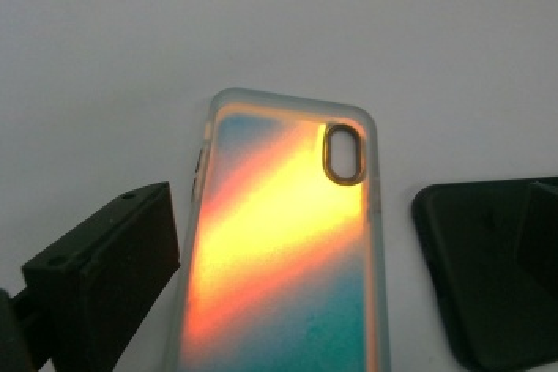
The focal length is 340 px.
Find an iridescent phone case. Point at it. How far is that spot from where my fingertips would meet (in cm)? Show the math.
Where the fingertips would meet: at (339, 195), depth ≈ 11.2 cm
Iridescent phone case: at (282, 243), depth ≈ 13.6 cm
Forward = object depth - fingertip depth = 13.6 - 11.2 = 2.4 cm
Right of the fingertips ≈ -2.0 cm
Down from the fingertips ≈ 2.0 cm
Distance = √(forward² + right² + down²) = √(2.4² + (-2.0)² + 2.0²) = 3.7 cm
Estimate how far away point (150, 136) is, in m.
0.143
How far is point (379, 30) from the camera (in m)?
0.203
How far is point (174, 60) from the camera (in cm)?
16.2
